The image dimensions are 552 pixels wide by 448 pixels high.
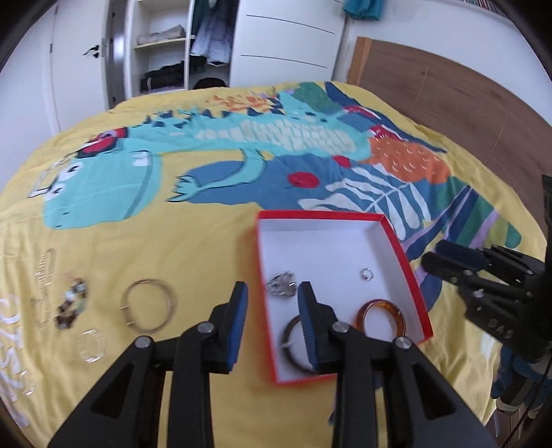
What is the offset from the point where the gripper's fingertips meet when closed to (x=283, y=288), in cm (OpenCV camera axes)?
(1.2, 3.1, 10.9)

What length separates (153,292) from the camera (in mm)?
222

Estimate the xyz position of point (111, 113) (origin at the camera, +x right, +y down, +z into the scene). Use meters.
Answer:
(-0.697, -0.513, 0.606)

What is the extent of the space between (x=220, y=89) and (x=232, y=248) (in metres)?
0.935

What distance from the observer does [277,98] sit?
0.770 meters

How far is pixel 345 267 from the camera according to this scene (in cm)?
28.1

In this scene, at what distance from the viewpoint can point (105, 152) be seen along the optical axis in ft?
1.317

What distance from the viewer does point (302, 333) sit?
0.216m

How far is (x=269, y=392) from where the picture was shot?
0.551 feet

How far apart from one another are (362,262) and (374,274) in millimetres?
26

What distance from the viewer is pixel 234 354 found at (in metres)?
0.072

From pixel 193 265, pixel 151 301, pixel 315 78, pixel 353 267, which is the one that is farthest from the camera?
pixel 315 78

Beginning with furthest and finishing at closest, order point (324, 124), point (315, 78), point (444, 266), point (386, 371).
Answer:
point (315, 78) → point (324, 124) → point (444, 266) → point (386, 371)

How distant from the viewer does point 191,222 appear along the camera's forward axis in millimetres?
294

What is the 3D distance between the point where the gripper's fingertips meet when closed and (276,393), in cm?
13.3

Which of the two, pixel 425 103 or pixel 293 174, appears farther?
pixel 425 103

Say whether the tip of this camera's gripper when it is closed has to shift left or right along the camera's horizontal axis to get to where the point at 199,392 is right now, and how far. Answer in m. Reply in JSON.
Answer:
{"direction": "left", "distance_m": 0.021}

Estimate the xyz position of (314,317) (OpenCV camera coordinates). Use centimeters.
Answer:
(1.8, 3.8, 8.8)

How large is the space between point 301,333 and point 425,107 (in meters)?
1.062

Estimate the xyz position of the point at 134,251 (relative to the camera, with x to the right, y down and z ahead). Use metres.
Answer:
(-0.193, 0.027, 0.249)

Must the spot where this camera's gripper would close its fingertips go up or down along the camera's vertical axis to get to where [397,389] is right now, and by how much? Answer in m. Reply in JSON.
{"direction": "down", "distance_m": 0.017}

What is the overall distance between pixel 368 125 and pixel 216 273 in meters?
0.661

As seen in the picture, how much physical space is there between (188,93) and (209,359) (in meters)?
1.037

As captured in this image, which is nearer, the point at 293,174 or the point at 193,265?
the point at 193,265

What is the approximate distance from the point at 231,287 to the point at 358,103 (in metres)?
0.834

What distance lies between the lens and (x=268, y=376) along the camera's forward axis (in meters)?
0.179

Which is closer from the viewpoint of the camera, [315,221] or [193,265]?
[193,265]
